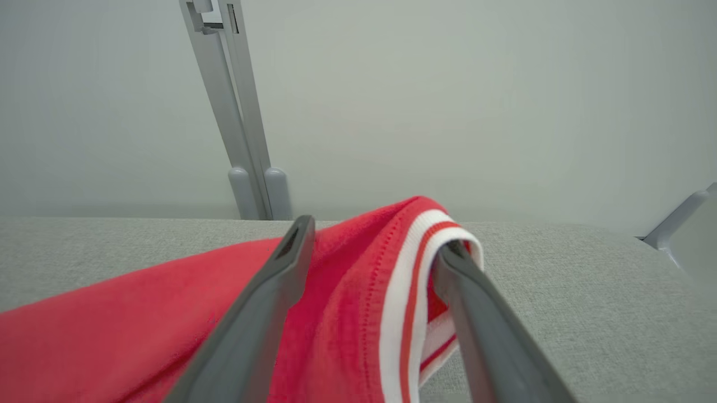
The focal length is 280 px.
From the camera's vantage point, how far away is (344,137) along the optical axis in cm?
48.8

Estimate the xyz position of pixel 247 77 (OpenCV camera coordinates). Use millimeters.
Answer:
(-167, -186, 416)

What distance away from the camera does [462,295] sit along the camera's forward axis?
0.07 meters

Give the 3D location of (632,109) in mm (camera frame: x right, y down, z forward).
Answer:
(485, -159, 468)

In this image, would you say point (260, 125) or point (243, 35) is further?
point (260, 125)

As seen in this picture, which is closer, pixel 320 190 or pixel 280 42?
pixel 280 42

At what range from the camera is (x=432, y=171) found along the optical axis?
542 mm

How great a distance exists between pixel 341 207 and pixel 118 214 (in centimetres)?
48.5

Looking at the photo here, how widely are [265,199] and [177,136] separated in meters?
0.19

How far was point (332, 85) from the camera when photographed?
1.406ft

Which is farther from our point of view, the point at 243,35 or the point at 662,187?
the point at 662,187

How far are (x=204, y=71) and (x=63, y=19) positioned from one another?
0.19m

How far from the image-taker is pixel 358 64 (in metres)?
0.41

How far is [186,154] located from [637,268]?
654 mm

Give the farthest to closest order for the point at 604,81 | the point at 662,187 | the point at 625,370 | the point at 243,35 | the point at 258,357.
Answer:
the point at 662,187 > the point at 604,81 > the point at 243,35 > the point at 625,370 > the point at 258,357

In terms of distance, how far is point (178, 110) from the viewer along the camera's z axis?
0.44 m

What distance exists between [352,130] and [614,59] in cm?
42.5

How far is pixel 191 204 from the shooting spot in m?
0.58

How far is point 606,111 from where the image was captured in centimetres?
46.8

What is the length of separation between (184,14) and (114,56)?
12.9cm

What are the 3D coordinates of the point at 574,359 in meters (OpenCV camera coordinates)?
(0.154, 0.114, 0.191)

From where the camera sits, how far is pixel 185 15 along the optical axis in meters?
0.36

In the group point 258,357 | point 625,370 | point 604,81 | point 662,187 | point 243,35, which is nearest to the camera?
point 258,357
